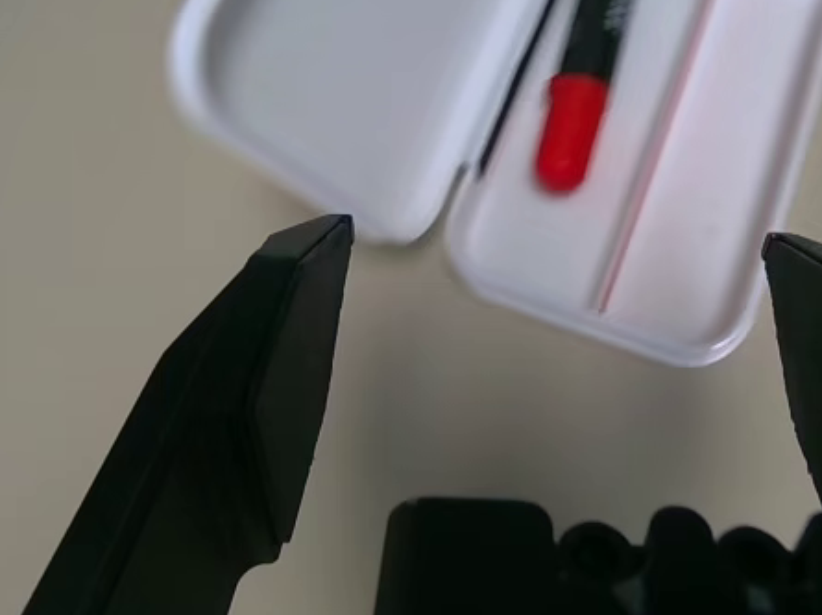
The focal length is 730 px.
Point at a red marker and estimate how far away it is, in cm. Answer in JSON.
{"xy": [580, 85], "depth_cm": 21.6}
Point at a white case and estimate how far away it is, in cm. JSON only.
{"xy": [348, 48], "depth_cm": 17.9}
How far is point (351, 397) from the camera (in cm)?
20.2
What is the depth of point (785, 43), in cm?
22.0
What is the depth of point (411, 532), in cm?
6.3
